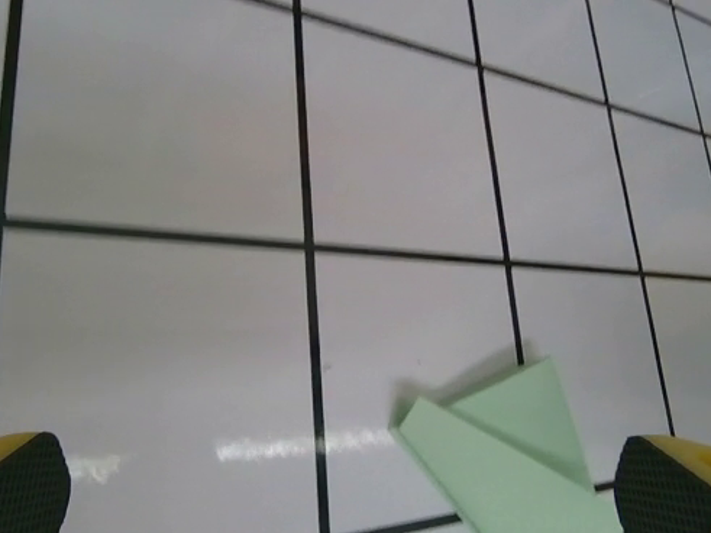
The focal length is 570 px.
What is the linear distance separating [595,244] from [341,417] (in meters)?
0.17

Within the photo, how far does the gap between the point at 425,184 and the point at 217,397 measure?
12.4cm

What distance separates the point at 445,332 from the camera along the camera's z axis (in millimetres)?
233

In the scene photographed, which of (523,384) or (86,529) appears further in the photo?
(523,384)

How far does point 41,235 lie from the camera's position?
0.536ft

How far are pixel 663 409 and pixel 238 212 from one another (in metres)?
0.24

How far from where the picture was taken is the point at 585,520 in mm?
249

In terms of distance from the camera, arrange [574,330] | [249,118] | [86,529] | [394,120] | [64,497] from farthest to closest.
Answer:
[574,330]
[394,120]
[249,118]
[86,529]
[64,497]

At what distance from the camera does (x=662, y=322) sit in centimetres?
31.2

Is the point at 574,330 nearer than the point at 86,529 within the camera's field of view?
No

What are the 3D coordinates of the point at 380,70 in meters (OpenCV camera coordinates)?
(0.011, -0.085, 0.247)

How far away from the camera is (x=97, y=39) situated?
0.18 m

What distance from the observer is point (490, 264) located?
0.836 feet

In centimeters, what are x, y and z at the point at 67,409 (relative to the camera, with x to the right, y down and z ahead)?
(-8.1, 4.0, 15.7)

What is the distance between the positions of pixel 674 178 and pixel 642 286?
0.281 ft

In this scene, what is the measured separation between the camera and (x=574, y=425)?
0.26m

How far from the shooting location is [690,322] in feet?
1.07

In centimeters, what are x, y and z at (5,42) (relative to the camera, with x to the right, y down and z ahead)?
(-10.8, -6.9, 16.9)

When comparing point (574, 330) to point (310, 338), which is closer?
point (310, 338)

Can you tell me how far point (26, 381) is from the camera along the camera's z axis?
0.15 meters

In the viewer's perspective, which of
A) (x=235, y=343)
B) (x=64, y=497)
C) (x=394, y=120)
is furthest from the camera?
(x=394, y=120)

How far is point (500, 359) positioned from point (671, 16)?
12.23 inches

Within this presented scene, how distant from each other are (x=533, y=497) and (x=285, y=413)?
0.12 metres
